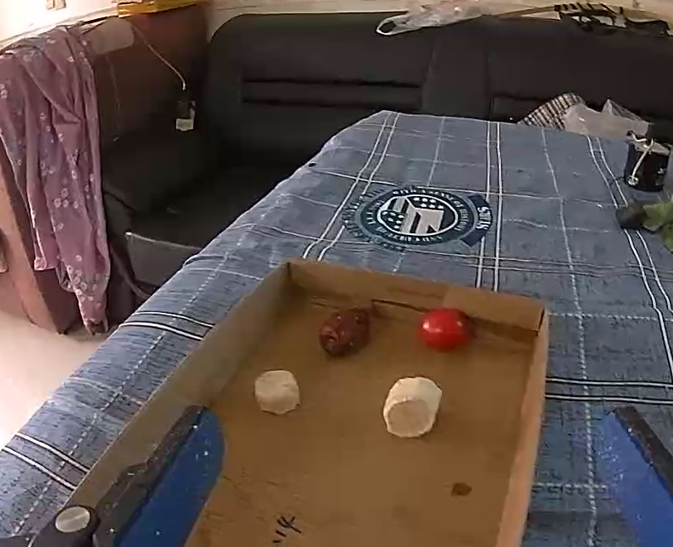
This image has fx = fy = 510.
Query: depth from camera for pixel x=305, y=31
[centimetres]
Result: about 151.2 centimetres
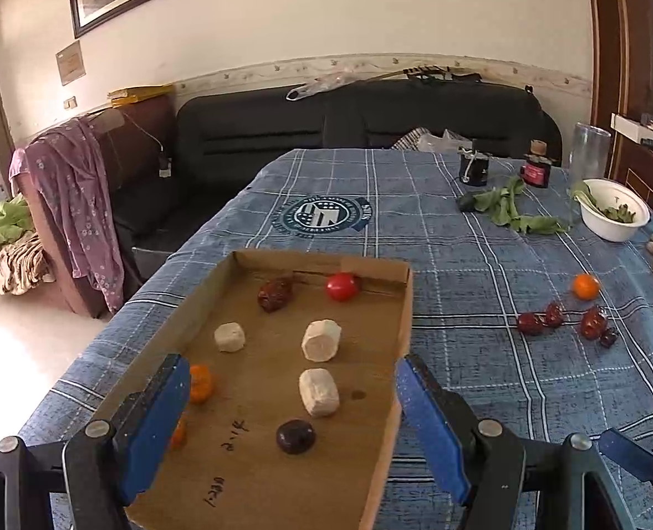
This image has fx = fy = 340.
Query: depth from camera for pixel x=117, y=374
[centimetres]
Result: about 27.0 centimetres
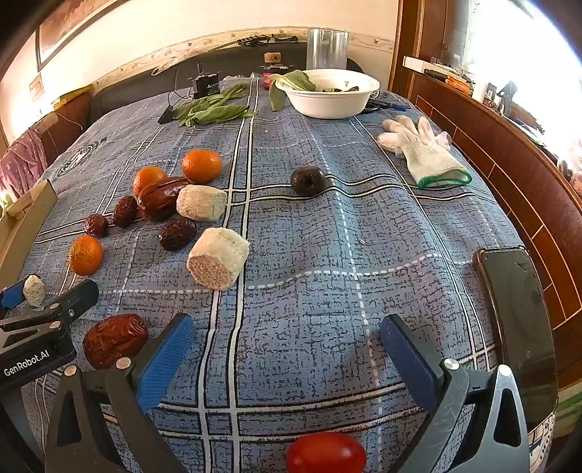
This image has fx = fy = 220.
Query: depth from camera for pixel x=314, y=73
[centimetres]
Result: about 28.7 centimetres
